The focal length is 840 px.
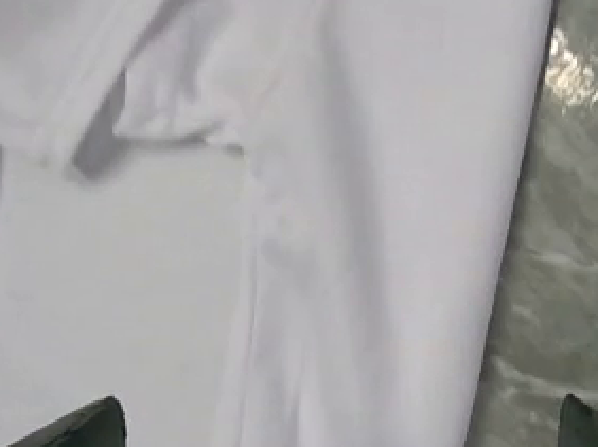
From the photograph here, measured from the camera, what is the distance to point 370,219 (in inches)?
9.50

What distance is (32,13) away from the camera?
0.290 m

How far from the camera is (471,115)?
229 mm

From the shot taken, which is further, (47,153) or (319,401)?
(47,153)

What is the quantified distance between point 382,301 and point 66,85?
128mm

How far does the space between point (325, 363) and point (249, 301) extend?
31 millimetres

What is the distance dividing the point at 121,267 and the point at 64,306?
27mm

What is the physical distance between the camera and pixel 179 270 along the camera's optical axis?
268 millimetres

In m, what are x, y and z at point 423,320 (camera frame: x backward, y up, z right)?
(-0.234, -0.028, 0.035)

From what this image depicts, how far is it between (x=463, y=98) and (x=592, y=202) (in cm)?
4.5

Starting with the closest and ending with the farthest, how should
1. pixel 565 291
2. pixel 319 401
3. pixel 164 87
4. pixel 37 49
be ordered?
pixel 565 291, pixel 319 401, pixel 164 87, pixel 37 49

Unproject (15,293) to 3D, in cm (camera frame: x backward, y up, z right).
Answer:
(-29.5, -2.5, -9.7)

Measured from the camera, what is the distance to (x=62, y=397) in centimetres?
28.7

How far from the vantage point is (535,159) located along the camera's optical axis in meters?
0.222

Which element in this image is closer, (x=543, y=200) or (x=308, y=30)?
(x=543, y=200)

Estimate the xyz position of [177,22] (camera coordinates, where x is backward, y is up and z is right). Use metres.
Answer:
(-0.268, 0.061, -0.037)

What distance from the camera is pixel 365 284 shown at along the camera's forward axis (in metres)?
0.242

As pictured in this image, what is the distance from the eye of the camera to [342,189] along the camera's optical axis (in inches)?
9.64

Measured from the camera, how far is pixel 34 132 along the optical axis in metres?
0.290

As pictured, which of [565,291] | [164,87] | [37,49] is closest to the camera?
[565,291]

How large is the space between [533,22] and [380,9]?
0.043 meters

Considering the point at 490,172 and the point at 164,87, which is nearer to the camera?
the point at 490,172

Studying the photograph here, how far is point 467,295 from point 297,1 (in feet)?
0.323
